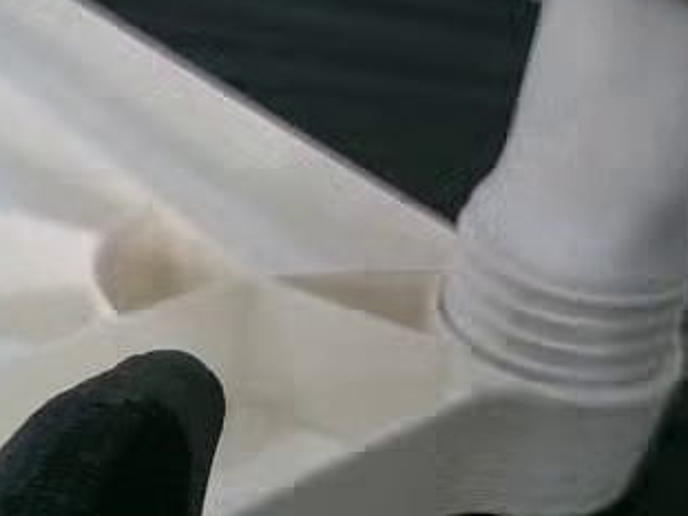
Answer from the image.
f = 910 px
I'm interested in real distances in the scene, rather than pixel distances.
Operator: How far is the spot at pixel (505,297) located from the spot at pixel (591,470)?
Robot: About 4.6 cm
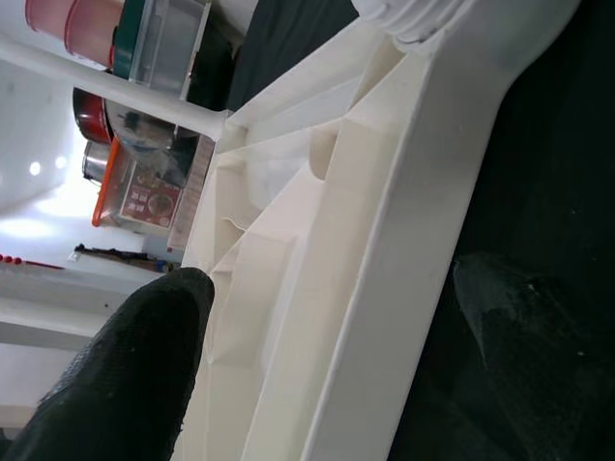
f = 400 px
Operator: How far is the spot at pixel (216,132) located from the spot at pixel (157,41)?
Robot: About 55.6 cm
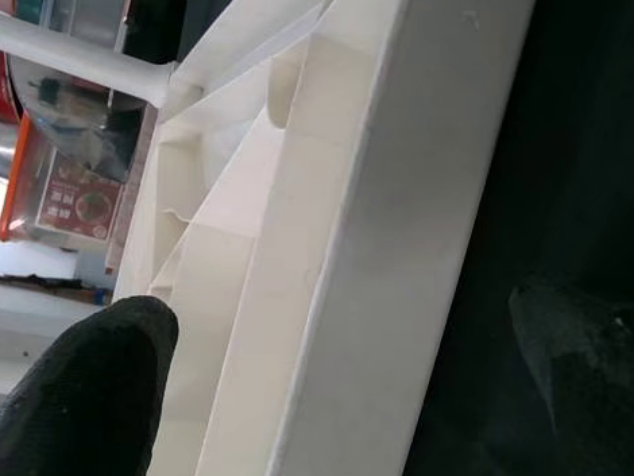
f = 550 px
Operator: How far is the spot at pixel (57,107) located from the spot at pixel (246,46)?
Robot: About 100.3 cm
